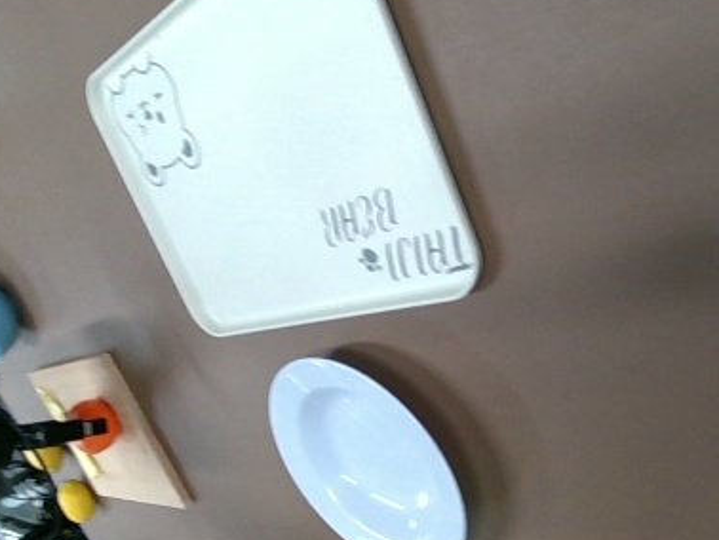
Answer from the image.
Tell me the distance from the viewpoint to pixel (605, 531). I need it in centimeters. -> 50.0cm
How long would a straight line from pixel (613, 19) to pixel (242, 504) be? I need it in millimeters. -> 735mm
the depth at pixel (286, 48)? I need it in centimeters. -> 52.6cm
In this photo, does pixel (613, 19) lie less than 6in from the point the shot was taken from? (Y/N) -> N
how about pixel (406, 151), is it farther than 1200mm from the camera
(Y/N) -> N
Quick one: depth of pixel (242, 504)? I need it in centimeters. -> 90.7cm
